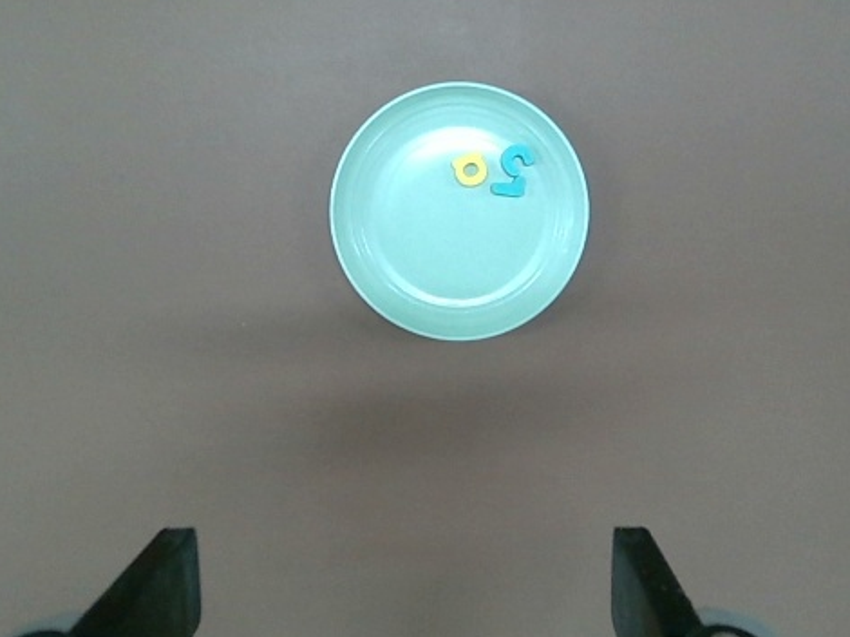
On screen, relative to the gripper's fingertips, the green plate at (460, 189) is higher.
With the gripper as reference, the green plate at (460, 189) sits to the right.
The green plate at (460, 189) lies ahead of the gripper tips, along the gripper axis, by 0.40 m.
